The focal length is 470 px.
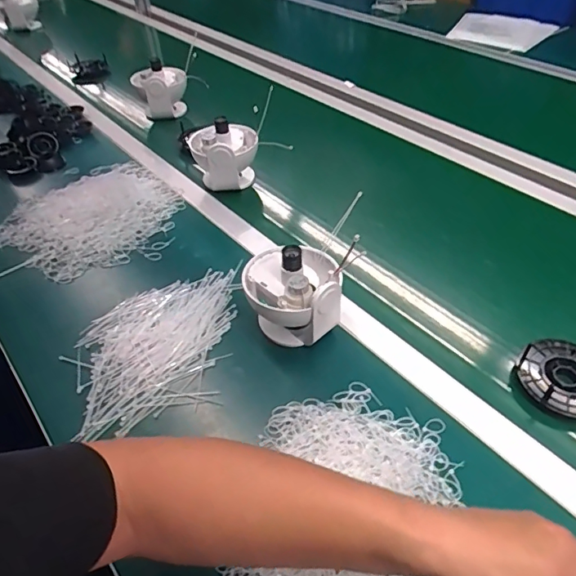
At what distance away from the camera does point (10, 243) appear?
0.738 meters

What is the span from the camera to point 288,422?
50.2 cm

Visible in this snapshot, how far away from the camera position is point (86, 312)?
24.92 inches

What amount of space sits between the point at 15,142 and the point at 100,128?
160 mm

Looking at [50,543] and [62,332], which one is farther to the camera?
[62,332]

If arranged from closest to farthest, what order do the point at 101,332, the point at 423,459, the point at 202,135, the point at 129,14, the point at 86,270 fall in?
the point at 423,459 < the point at 101,332 < the point at 86,270 < the point at 202,135 < the point at 129,14

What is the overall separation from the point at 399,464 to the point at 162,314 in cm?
34.7

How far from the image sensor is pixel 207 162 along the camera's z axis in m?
0.803

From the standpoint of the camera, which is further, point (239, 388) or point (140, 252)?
point (140, 252)

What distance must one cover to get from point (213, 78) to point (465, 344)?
0.814 metres

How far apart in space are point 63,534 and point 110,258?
0.481 meters

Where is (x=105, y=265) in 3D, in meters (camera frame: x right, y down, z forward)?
(-0.270, -0.034, 0.705)

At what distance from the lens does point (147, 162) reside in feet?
3.111

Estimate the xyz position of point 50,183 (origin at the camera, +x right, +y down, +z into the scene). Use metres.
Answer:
(-0.438, -0.193, 0.881)

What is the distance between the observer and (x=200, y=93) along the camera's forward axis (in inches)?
42.23

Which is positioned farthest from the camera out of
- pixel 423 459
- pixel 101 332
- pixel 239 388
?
pixel 101 332

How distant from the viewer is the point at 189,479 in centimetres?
31.3

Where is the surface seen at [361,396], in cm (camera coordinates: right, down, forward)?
(8.1, 12.0, 52.2)

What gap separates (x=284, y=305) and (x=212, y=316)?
125 mm

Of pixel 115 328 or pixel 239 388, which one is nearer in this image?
pixel 239 388

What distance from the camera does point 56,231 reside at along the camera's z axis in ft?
2.413

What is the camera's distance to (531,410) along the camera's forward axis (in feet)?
1.707

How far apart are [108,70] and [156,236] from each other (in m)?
0.683
